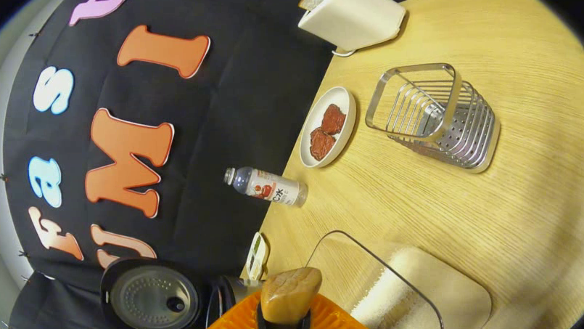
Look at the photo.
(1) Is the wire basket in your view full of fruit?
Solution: No, there's no fruit in it.
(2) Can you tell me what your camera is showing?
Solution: I see a light wooden table with a metal wire basket, a white dish of reddish-brown pieces and a labelled bottle, next to a black backdrop decorated with large letters.
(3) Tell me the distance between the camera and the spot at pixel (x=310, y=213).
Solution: 47.3 centimetres
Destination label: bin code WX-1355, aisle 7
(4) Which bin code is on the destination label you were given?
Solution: The bin code is WX-1355.
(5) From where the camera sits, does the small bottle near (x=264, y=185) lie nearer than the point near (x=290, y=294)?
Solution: no
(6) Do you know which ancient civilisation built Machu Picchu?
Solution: Machu Picchu was built by the Inca in the 15th century.
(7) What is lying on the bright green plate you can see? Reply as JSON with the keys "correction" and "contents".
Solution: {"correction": "The plate is white, not bright green.", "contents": "reddish-brown pieces"}
